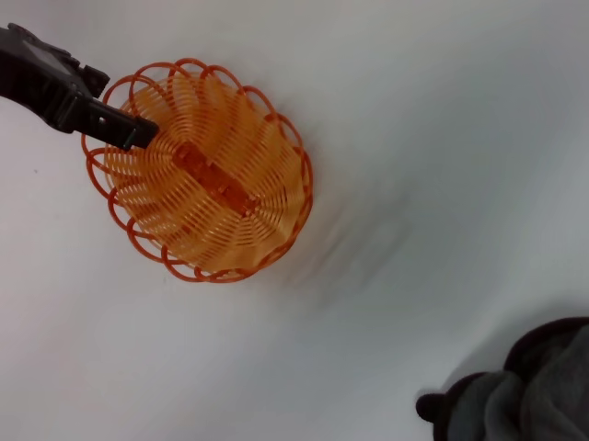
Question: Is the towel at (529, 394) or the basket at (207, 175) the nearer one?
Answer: the towel

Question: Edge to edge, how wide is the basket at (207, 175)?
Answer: 12.3 centimeters

